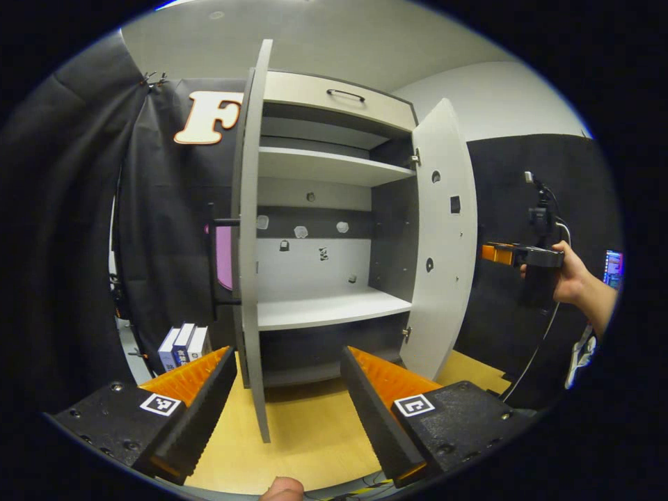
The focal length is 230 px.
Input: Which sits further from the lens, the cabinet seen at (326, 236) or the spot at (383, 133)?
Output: Looks like the cabinet seen at (326, 236).
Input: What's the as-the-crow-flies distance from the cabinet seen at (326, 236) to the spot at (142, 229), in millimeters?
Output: They're about 656mm apart.
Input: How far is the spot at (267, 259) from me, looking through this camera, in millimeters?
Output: It's 703mm away.
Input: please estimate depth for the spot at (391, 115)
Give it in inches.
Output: Roughly 21.6in.
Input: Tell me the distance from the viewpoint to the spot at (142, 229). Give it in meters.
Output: It's roughly 0.544m from the lens.
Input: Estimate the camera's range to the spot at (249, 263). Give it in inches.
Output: Close to 7.7in.
